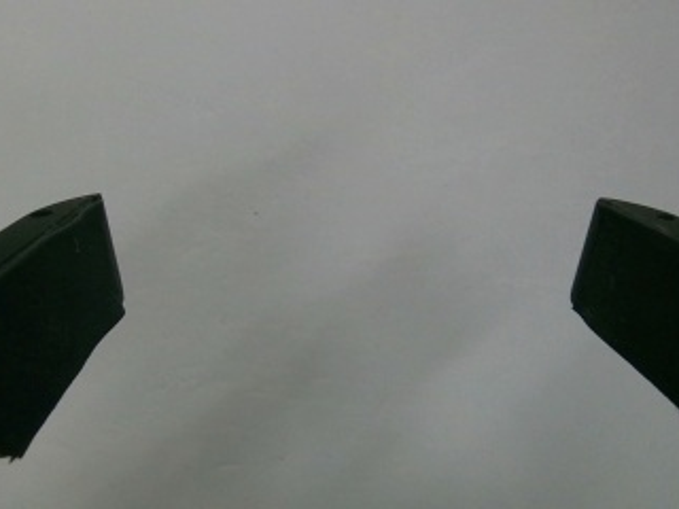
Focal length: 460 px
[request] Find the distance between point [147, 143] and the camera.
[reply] 8 inches, roughly.
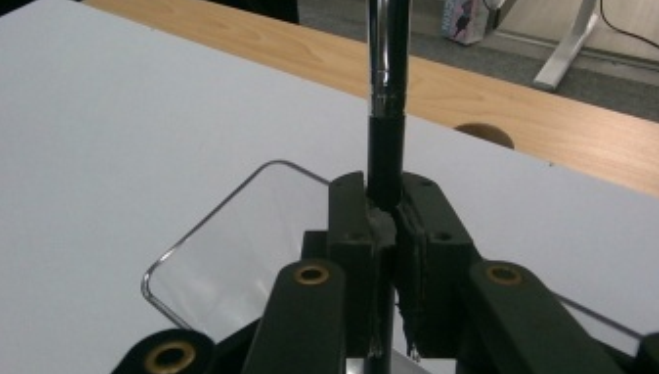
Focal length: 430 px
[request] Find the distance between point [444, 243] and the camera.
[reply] 3 inches, roughly.
